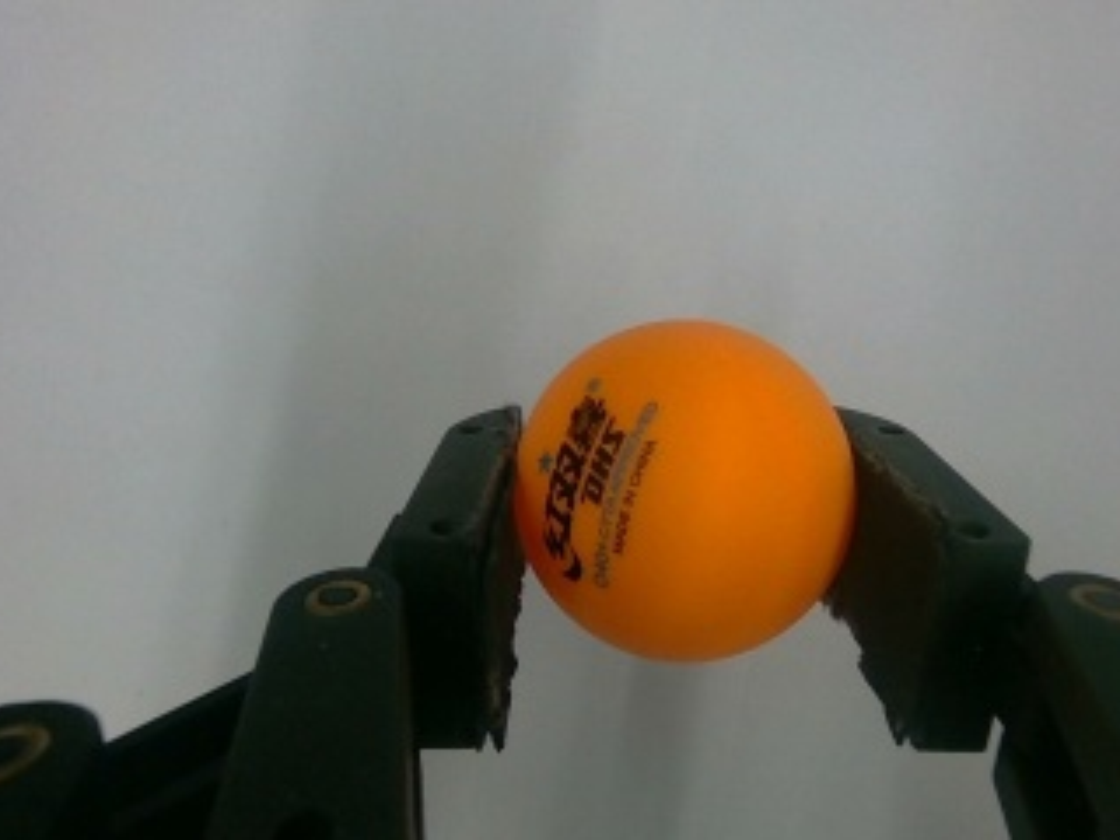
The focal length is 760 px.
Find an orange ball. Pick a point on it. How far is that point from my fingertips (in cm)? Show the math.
Where the fingertips would meet: pixel (670, 470), depth ~ 11.4 cm
Orange ball: pixel (684, 456), depth ~ 7.1 cm
Ahead = object depth - fingertip depth = 7.1 - 11.4 = -4.3 cm
Right of the fingertips ~ -0.2 cm
Down from the fingertips ~ -0.4 cm
Total distance = sqrt(ahead**2 + right**2 + down**2) = sqrt((-4.3)**2 + (-0.2)**2 + (-0.4)**2) = 4.3 cm
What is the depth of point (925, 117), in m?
0.166
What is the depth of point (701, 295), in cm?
17.0
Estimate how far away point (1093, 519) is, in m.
0.152
